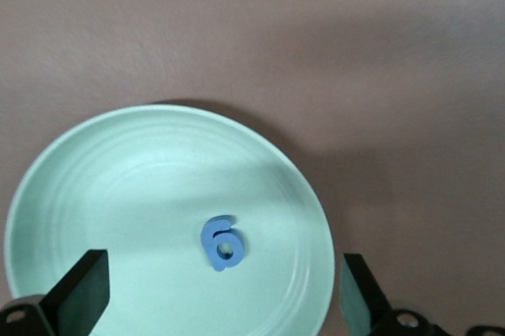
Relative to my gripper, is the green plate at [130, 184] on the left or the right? left
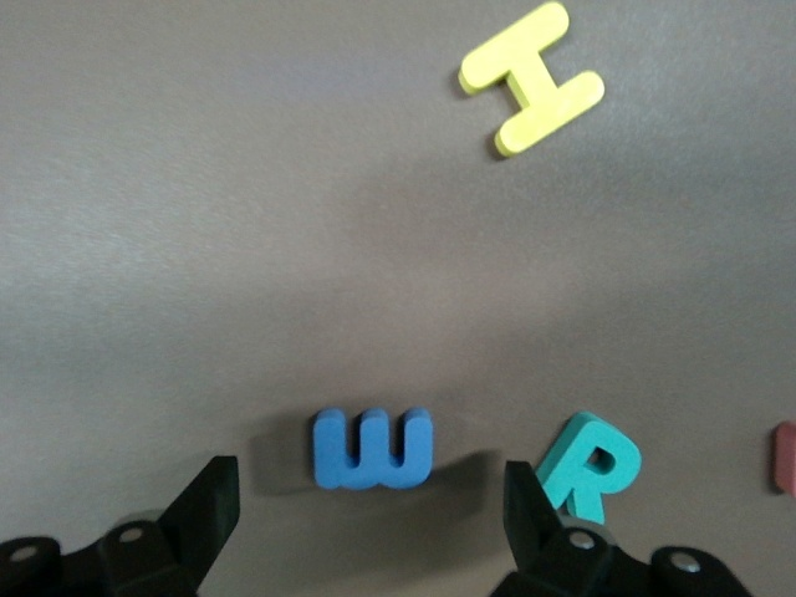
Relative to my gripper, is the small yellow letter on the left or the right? right
